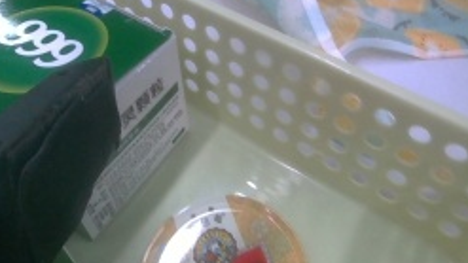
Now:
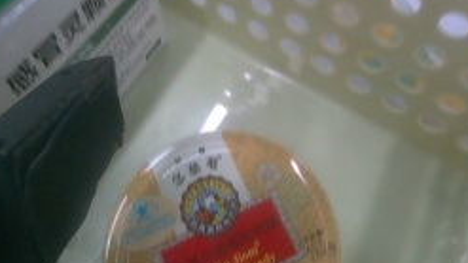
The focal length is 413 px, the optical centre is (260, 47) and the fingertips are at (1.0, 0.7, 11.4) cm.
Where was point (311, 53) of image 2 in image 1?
[296, 140]
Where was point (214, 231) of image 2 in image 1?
out of view
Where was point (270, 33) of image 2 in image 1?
[265, 124]
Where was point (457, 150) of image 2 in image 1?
[411, 218]
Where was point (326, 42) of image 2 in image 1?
[305, 131]
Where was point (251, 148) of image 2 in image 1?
[247, 209]
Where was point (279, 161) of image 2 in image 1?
[267, 219]
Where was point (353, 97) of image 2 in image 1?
[328, 174]
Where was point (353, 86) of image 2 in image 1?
[327, 165]
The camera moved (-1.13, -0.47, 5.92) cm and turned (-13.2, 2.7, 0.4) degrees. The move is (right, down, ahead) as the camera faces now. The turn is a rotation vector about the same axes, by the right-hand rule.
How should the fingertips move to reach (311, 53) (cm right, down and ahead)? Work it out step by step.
Same point in image 1: (296, 140)
Lens distortion: small
Without the rotation = (296, 140) rotated by (13.2, -2.7, -0.4) degrees = (276, 43)
Disparity in x = 276 - 311 = -35 px
Pixels from centre = 276 - 260 = 16 px
Depth = (focal length * move right - pixels from centre * move ahead) / disparity = (413 * (-1.13) - 16 * 5.92) / (-35) = (-466.69 - 94.72) / (-35) = -561.41 / (-35) = 16.0 cm
Right of the camera = (x - centre x) * depth / focal length = (311 - 260) * 16.0 / 413 = 2.0 cm
Down from the camera = (y - centre y) * depth / focal length = (53 - 47) * 16.0 / 413 = 0.2 cm
From the fingertips = (right, down, depth) - fingertips = (2.0, 0.2, 16.0) - (1.0, 0.7, 11.4) = (1.0, -0.5, 4.6) cm
Would the fingertips close on that exact spot? no
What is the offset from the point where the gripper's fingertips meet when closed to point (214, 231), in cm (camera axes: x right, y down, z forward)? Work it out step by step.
Same point in image 1: out of view, so can't triangulate
Estimated depth ~ 12.2 cm
Right of the camera = (x - centre x) * depth / focal length = (214 - 260) * 12.2 / 413 = -1.4 cm
Down from the camera = (y - centre y) * depth / focal length = (231 - 47) * 12.2 / 413 = 5.4 cm
From the fingertips = (right, down, depth) - fingertips = (-1.4, 5.4, 12.2) - (1.0, 0.7, 11.4) = (-2.4, 4.7, 0.8) cm
Would the fingertips close on that exact spot? no
